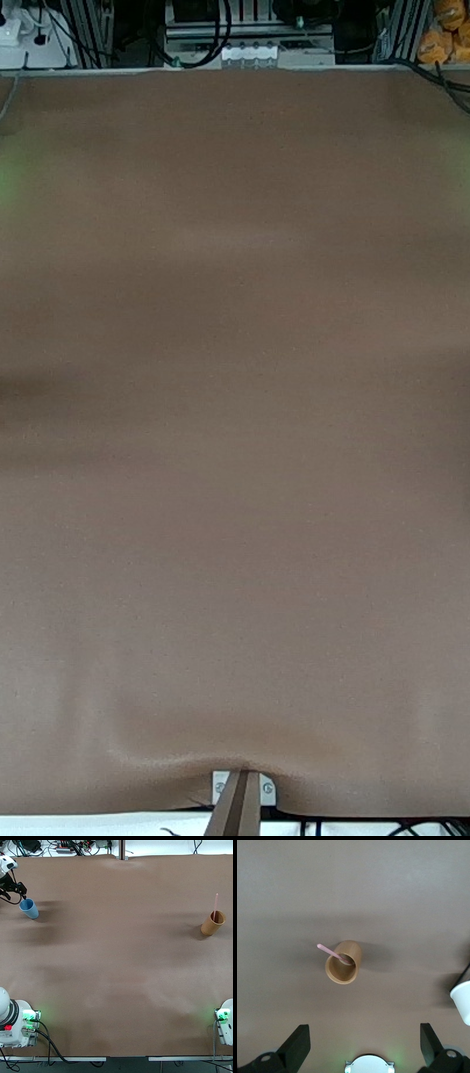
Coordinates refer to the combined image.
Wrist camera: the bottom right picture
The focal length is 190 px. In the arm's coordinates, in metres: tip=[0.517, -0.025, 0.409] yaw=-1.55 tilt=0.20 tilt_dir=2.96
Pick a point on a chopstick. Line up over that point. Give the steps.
Chopstick: pixel (333, 953)
Where the gripper would land: (378, 934)
Gap right in the image ≈ -0.096 m
Gap up in the image ≈ -0.012 m
Image right, in the arm's axes = (cos(yaw), sin(yaw)) = (cos(-1.55), sin(-1.55)) = (0.021, -1.000)
Image up, in the arm's axes = (-sin(yaw), cos(yaw)) = (1.000, 0.021)
Move = gap right * image right + gap up * image up = -0.096 * (0.021, -1.000) + (-0.012) * (1.000, 0.021) = (-0.014, 0.096) m
New position = tip + move = (0.517, -0.025) + (-0.014, 0.096) = (0.503, 0.071) m
Length of the move = sqrt((-0.014)^2 + 0.096^2) = 0.097 m
Lined up already (within 0.02 m)? 0.097 >= 0.02, so no
